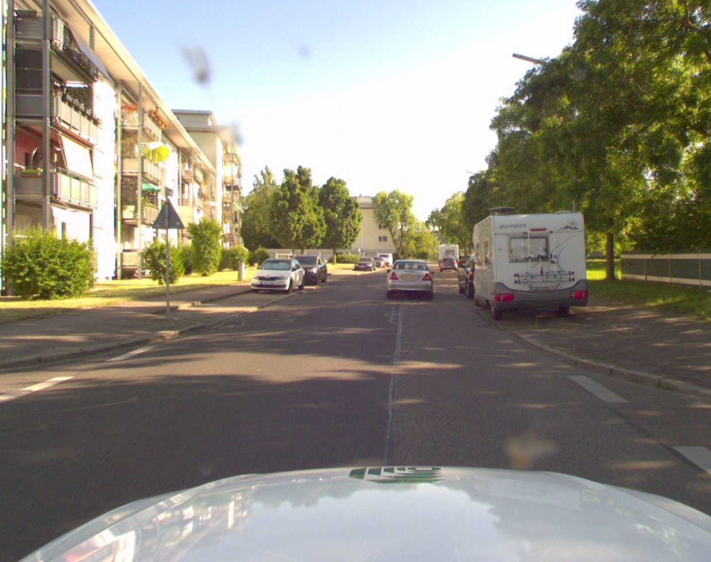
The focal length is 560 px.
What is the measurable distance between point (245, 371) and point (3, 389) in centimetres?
284

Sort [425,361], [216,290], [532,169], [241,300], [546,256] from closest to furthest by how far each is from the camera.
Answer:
1. [425,361]
2. [546,256]
3. [241,300]
4. [216,290]
5. [532,169]

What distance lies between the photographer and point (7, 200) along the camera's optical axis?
796 inches

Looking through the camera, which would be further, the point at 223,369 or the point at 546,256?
the point at 546,256

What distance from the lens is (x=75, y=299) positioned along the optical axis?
17.8 metres

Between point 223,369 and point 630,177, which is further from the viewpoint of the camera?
point 630,177

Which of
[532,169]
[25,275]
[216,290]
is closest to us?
[25,275]

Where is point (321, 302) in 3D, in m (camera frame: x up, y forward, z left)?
(-0.69, 18.80, 1.06)

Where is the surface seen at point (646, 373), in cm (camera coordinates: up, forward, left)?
(-117, 704, -376)

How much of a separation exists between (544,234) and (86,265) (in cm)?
1411

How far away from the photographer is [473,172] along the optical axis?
1947 inches

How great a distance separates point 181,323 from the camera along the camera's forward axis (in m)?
13.1

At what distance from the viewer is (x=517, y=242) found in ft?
43.7

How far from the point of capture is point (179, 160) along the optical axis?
58.2m

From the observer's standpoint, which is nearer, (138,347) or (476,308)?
(138,347)

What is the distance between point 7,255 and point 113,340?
8855 mm

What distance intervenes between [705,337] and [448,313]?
7.05 metres

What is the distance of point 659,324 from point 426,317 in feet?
17.7

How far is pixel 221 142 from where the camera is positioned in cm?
7675

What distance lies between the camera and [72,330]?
1184cm

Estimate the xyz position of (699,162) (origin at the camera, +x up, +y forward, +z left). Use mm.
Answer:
(2753, 12600, -8118)

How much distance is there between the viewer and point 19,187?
67.3 ft

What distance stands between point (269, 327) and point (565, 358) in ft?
21.2
